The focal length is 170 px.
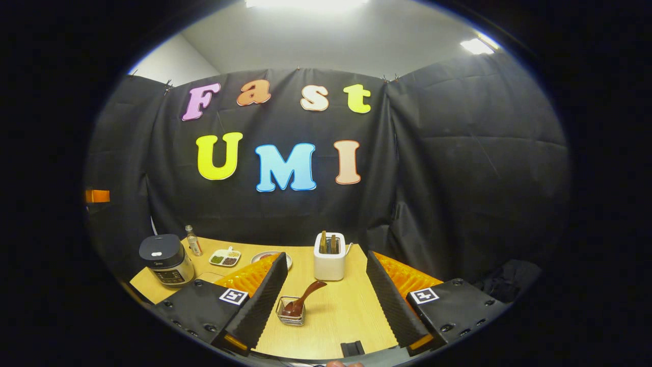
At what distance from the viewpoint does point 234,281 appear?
0.08m

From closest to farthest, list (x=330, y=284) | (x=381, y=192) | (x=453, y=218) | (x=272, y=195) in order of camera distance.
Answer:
(x=330, y=284)
(x=453, y=218)
(x=272, y=195)
(x=381, y=192)

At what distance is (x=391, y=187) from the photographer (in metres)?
1.07

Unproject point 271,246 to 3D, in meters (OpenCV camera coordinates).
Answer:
(-0.333, 0.410, 0.888)

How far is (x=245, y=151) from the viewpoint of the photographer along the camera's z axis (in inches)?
35.38

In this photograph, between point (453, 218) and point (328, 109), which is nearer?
point (453, 218)

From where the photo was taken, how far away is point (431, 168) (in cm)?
76.7

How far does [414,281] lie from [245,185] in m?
1.03

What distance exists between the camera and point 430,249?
0.77 meters

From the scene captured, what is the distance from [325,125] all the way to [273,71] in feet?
2.12

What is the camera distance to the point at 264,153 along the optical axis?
933 millimetres

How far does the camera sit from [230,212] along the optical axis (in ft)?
3.02

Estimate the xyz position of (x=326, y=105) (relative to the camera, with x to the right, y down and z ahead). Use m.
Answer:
(-0.002, -0.642, 0.995)

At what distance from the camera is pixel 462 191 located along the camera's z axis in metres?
0.58

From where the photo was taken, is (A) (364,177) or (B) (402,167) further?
(A) (364,177)

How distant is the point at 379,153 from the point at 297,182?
60.8 cm

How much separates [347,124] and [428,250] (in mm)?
1084

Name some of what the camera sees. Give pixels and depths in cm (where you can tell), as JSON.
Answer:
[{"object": "wire chopstick holder", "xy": [291, 312]}, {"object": "table", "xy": [341, 321]}, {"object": "toaster", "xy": [330, 257], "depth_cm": 57.4}]
